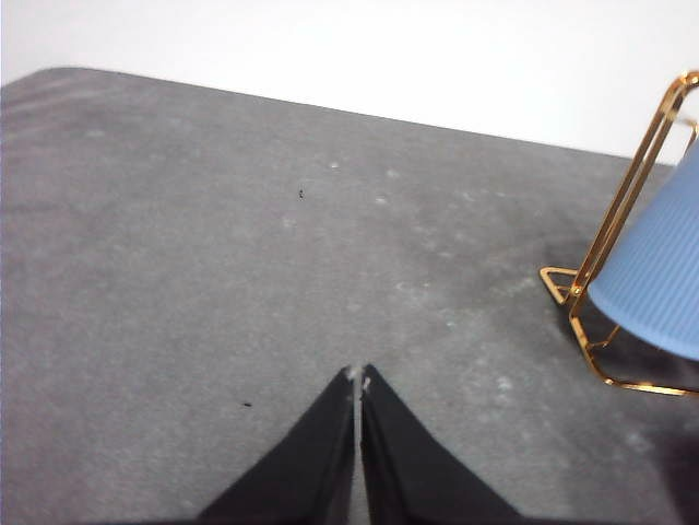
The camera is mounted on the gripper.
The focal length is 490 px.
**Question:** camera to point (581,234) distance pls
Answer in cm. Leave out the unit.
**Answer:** 50.0

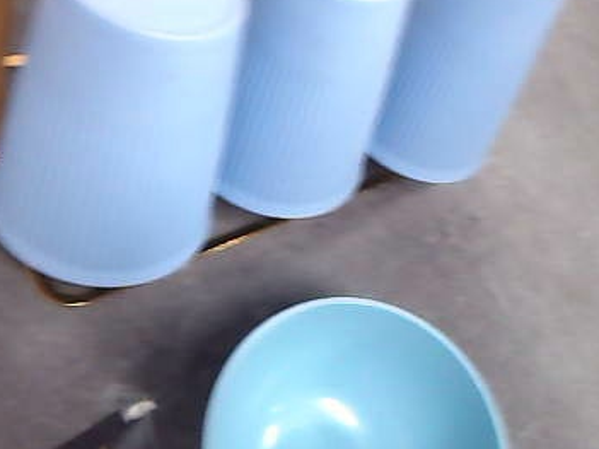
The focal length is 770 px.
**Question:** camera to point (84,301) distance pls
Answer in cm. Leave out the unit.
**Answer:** 34.5

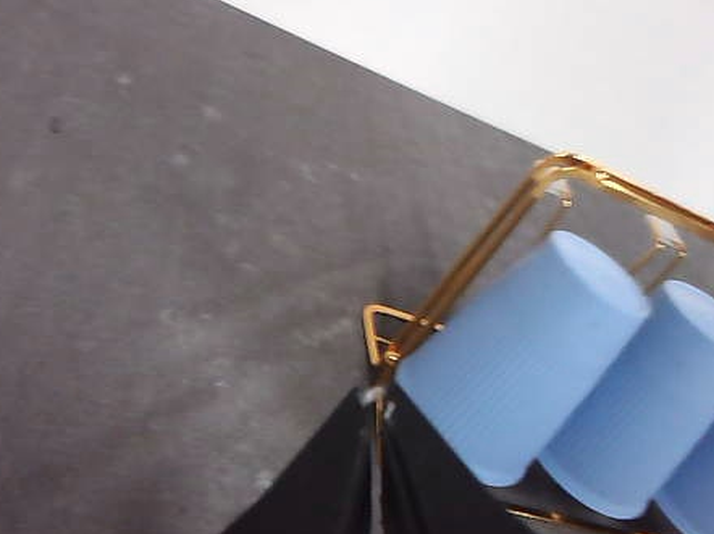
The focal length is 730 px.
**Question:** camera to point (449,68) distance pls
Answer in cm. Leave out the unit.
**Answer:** 76.0

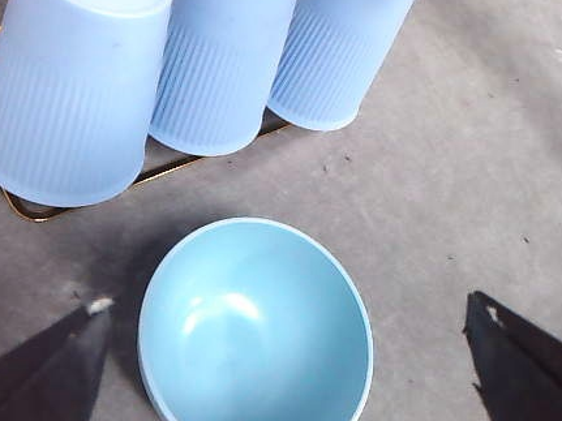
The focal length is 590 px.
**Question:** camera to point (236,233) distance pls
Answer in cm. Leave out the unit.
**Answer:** 31.7

